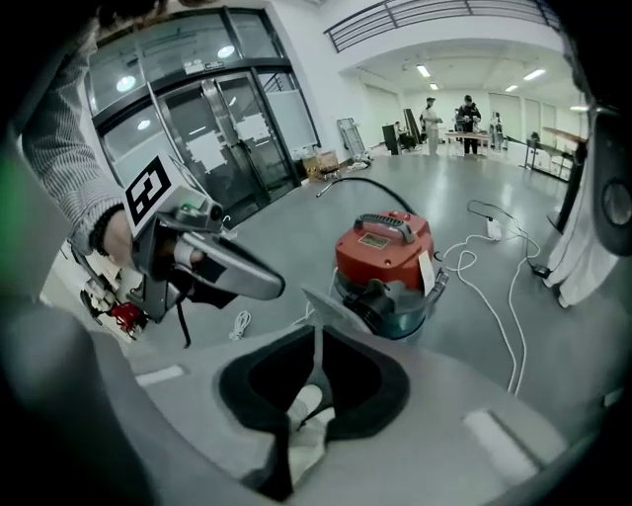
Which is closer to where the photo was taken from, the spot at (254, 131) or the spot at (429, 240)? spot at (429, 240)
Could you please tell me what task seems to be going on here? Someone appears to be using a hand-held gripper device in a large room, though the exact task isn't clear.
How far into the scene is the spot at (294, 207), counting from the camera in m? 2.00
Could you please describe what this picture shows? This wide-angle view shows a bright indoor hall with a grey floor, where a red-topped machine stands near the middle, a person's hand holds a marked device on the left, and people stand near a table in the background.
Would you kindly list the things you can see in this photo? I can see a red-topped machine with a black handle and hose, white cables on a grey floor, a hand holding a device with a black-and-white square marker, glass doors, a railing, and people in the background.
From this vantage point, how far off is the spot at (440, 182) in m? 1.36
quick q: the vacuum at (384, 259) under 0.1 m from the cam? no
